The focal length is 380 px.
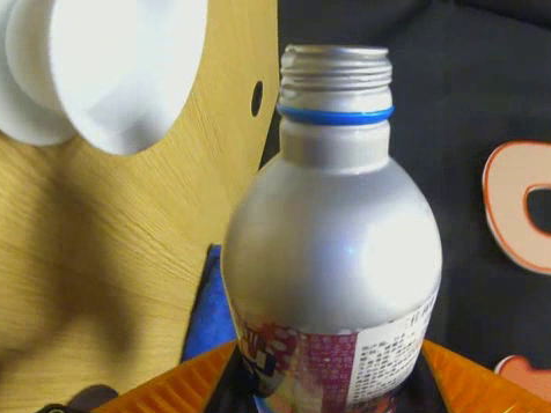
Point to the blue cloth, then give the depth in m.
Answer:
(212, 314), 0.400 m

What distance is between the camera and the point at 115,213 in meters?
0.25

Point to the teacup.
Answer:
(125,37)

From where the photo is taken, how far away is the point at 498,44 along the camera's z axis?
74.1cm

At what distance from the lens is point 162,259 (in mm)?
332

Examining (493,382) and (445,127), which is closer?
(493,382)

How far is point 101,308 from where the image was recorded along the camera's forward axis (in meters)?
0.23

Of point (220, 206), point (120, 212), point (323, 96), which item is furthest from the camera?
point (220, 206)

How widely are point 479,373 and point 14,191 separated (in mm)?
212

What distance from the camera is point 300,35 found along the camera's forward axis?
33.58 inches

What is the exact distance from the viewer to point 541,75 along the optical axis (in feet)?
2.28

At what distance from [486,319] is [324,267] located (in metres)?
0.52

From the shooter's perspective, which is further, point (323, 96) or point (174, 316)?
point (174, 316)

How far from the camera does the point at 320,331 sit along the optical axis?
0.09 meters

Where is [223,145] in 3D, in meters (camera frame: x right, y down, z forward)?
(-0.068, -0.090, 0.481)

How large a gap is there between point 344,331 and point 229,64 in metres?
0.44

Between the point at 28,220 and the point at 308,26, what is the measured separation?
0.89 metres

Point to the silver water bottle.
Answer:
[331, 245]

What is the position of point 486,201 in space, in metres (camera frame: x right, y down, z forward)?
(0.354, -0.005, 0.560)

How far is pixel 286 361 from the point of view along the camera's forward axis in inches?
3.83
